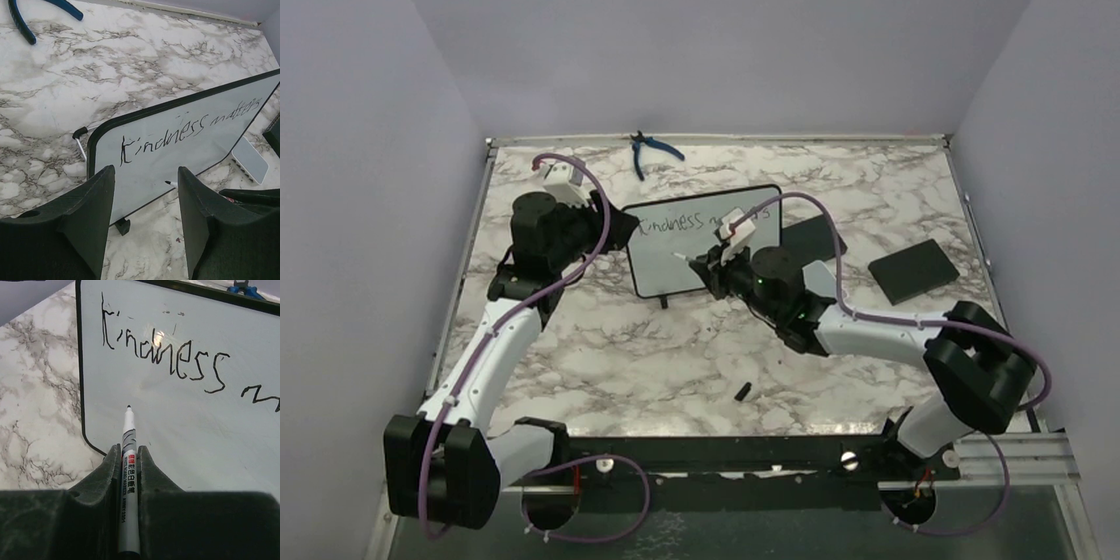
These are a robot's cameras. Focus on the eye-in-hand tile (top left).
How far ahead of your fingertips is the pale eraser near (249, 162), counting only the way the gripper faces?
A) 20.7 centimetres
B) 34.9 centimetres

A

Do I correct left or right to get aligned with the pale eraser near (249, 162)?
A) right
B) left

A

